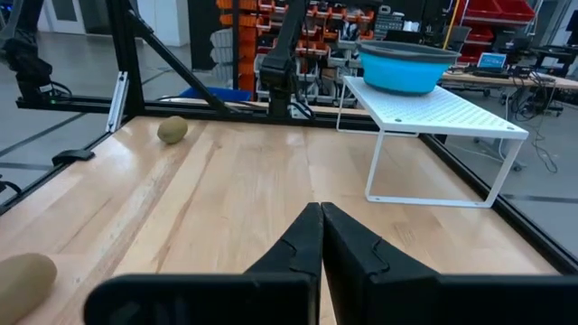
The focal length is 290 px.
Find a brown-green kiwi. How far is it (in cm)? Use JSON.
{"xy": [173, 127], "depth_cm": 59.6}
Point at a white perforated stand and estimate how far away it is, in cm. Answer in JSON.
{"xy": [438, 113], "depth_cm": 47.0}
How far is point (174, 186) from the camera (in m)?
0.468
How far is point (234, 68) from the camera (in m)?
2.674
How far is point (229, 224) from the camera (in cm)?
40.0
